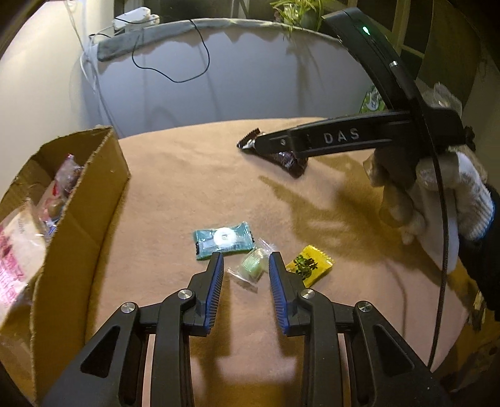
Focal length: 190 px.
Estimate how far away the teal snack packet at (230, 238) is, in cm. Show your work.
True span ≈ 4.5 cm
Opposite edges: (195, 245), (252, 235)
Span in the image = √((252 − 195)² + (245 − 235)²) = 58 px
Distance from the camera = focal length × true span ÷ span in the image = 190 × 4.5 ÷ 58 = 14.7 cm
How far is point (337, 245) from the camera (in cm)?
15.5
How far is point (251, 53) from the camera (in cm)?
44.9
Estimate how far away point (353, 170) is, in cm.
21.4
